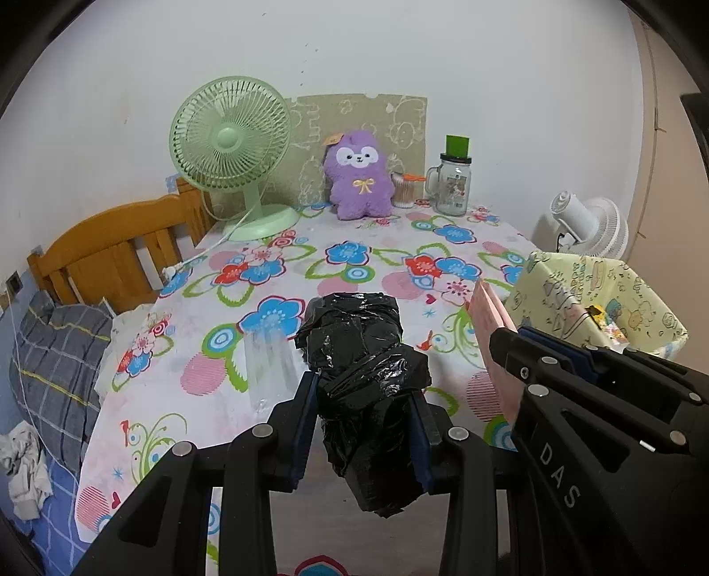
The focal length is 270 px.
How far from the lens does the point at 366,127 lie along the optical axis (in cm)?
55.5

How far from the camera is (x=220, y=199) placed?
60.8cm

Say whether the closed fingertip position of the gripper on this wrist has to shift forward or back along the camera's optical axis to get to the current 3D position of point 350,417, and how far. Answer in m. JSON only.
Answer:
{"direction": "back", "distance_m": 0.030}

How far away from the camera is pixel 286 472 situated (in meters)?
0.064

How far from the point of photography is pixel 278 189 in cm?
62.4

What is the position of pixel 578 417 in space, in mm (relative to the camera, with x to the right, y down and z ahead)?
(62, 30, 53)

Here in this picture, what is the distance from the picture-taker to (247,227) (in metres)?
0.507

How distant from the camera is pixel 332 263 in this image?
414mm

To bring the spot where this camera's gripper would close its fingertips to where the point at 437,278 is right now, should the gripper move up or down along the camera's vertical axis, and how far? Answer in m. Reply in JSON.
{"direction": "up", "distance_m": 0.078}

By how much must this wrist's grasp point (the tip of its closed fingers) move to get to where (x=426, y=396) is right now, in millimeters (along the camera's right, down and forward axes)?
(61, 43, 100)

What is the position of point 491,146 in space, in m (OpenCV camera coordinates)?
(0.375, -0.460, 0.599)

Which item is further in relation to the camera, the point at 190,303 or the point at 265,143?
the point at 265,143

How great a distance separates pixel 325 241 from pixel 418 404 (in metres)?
0.422

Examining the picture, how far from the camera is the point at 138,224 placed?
549 mm

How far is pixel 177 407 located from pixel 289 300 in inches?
7.60

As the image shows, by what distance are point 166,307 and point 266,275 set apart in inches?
6.69

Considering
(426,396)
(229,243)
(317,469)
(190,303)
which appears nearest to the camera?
(317,469)

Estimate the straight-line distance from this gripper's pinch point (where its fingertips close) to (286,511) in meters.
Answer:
0.124

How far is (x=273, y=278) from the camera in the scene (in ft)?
1.277

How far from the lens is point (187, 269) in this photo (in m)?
0.428

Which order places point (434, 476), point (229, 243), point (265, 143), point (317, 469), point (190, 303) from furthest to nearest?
point (229, 243), point (265, 143), point (190, 303), point (317, 469), point (434, 476)

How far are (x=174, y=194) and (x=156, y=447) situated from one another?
2.052 feet

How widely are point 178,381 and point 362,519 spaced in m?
0.227

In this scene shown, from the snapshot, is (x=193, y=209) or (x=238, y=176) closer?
(x=238, y=176)

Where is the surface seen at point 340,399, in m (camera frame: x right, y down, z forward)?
(-0.007, 0.036, 0.104)

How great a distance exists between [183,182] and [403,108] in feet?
1.864

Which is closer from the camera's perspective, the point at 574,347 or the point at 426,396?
the point at 574,347
